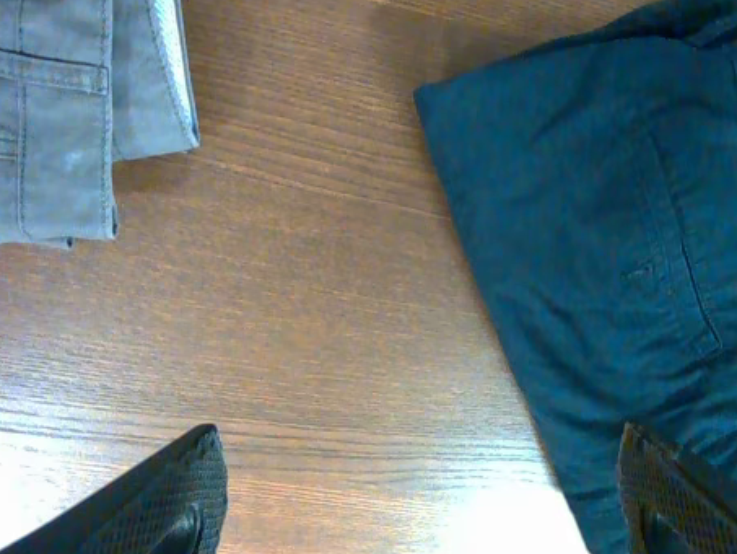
How distant is the folded grey-khaki garment at (17, 101) from the gripper fingertips?
24.2 centimeters
